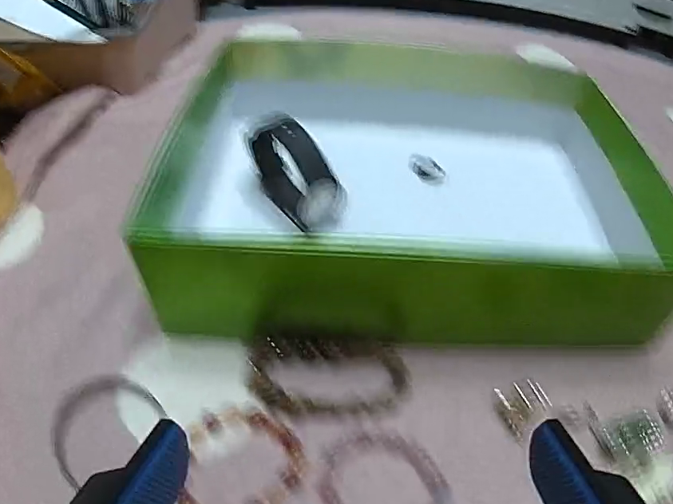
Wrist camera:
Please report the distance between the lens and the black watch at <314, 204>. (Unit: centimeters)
27 centimeters

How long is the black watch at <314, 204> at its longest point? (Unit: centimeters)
7 centimeters

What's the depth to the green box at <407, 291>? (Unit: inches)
8 inches

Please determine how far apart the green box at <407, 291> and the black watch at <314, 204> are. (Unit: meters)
0.09 meters

